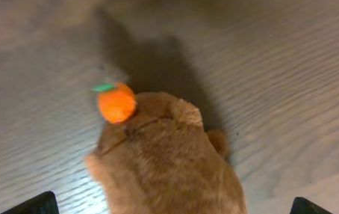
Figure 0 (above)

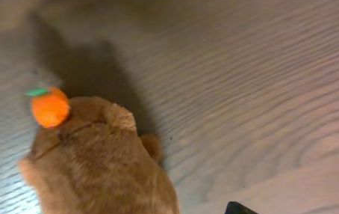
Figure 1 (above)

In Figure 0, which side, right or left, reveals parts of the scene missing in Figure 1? Left
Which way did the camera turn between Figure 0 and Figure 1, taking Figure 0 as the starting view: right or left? Right
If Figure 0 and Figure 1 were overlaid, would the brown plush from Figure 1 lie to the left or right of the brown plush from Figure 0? Left
